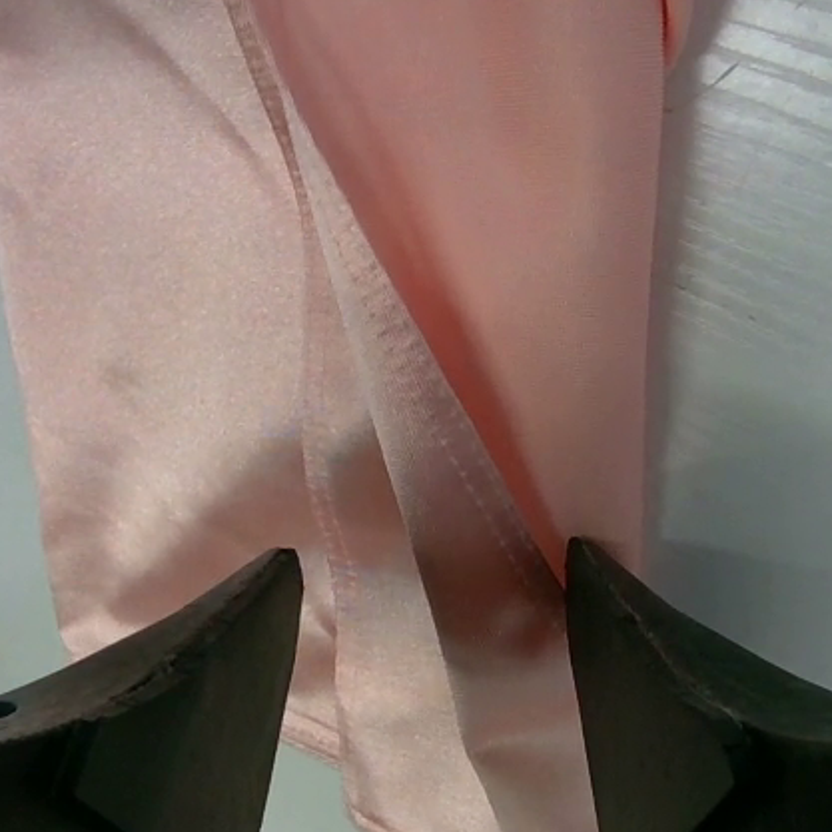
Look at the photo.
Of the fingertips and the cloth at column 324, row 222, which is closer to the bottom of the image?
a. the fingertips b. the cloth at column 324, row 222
a
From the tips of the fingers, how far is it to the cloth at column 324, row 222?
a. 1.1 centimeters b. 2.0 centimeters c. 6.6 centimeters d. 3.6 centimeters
c
